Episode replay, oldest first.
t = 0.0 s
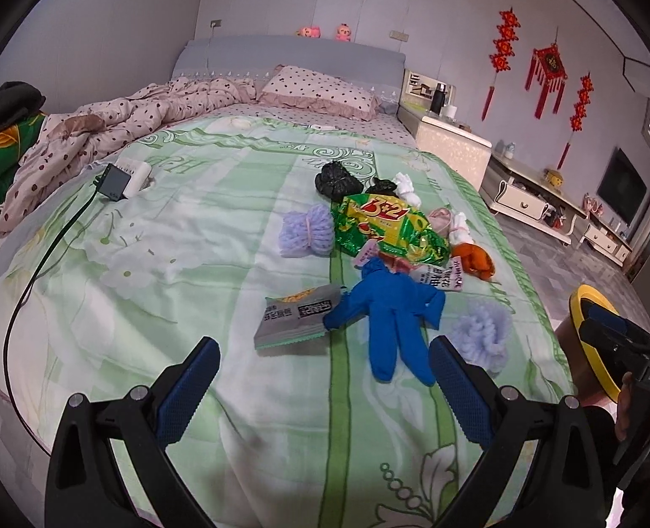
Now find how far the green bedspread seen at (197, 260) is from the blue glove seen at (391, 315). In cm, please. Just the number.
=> 22.9
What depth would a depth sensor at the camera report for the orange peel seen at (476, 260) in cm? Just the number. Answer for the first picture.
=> 31.9
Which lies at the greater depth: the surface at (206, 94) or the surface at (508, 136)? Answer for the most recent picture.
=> surface at (508, 136)
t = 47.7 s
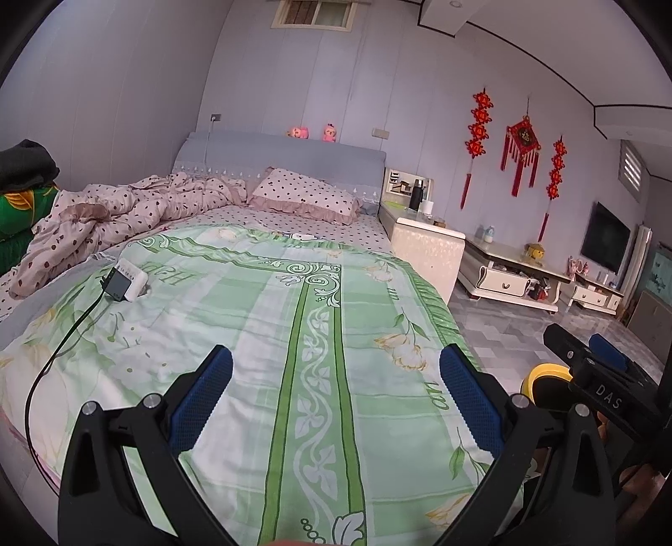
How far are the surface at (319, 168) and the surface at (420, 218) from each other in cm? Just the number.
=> 99.6
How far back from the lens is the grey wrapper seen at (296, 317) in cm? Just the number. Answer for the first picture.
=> 19.1
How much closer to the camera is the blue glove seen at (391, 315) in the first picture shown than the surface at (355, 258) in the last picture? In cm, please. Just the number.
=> 65.1
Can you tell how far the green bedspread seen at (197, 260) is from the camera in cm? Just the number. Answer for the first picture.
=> 28.8
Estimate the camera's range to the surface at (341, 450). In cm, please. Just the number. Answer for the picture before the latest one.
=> 14.7
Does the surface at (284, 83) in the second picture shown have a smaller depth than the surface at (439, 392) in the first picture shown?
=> no
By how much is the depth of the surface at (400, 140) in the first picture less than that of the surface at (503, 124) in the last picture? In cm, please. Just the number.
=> 92.7
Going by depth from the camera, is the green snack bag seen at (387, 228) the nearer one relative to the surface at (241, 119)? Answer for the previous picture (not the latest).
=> yes
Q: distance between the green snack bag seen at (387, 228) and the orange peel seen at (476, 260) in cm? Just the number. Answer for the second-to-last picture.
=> 13.7
